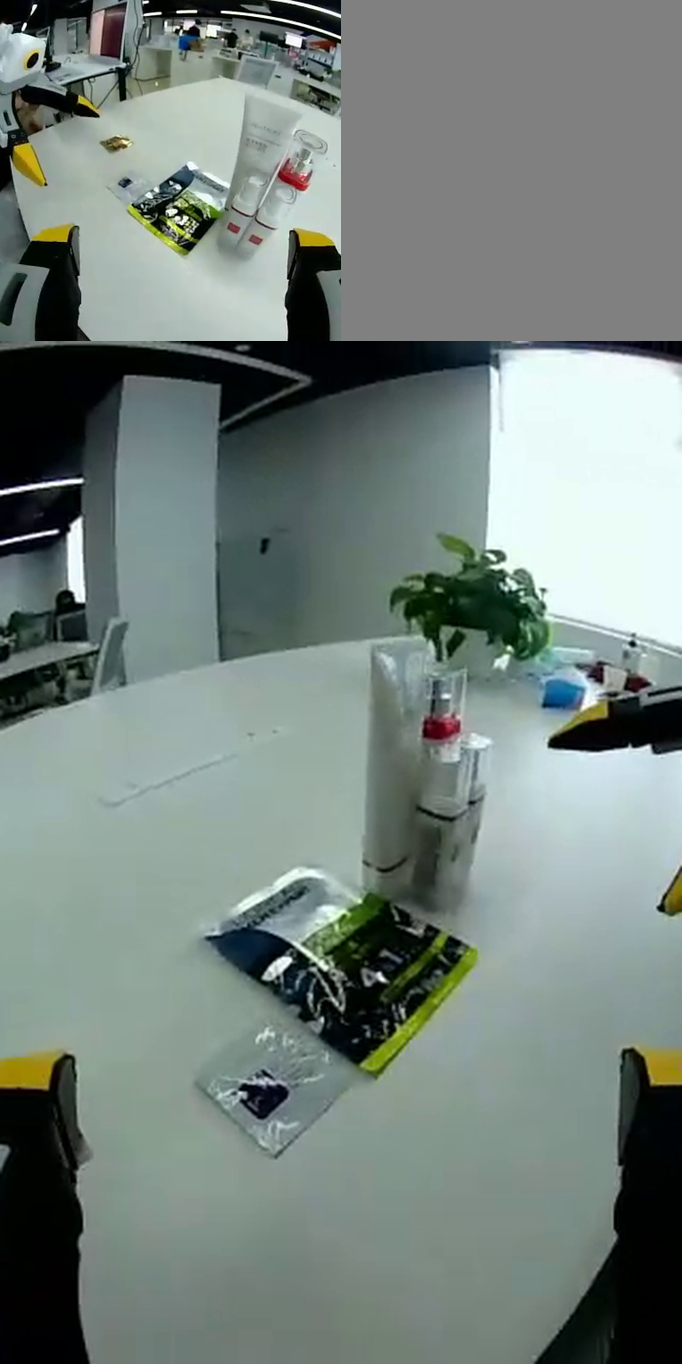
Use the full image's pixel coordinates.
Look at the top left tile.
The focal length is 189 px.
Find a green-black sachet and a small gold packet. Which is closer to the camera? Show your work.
Green-black sachet: at (180, 209), depth: about 27.8 cm
Small gold packet: at (116, 143), depth: about 42.8 cm
Compare the depths: 27.8 < 42.8
Closer to the camera: green-black sachet
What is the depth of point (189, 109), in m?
0.627
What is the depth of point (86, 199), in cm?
27.9
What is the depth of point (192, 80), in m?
2.730
